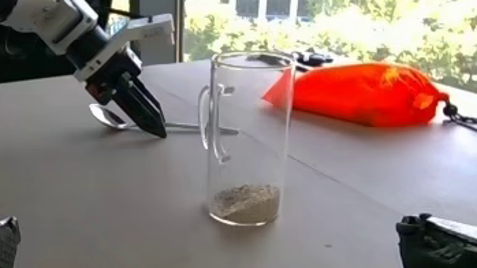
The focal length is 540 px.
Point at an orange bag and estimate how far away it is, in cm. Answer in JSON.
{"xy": [366, 93], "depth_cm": 63.8}
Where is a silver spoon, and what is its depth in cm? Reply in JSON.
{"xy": [103, 114], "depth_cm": 65.3}
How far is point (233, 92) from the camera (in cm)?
40.9
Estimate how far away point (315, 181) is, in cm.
50.9
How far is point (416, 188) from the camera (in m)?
0.50
